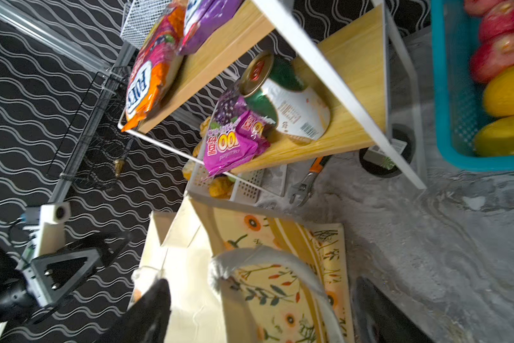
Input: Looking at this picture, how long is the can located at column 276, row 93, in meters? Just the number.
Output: 0.121
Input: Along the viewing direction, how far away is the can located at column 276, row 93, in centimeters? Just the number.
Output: 22.3
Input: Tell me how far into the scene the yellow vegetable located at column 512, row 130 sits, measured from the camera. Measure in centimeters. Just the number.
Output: 23.4
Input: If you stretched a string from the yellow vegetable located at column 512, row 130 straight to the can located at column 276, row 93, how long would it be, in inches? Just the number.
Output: 10.4
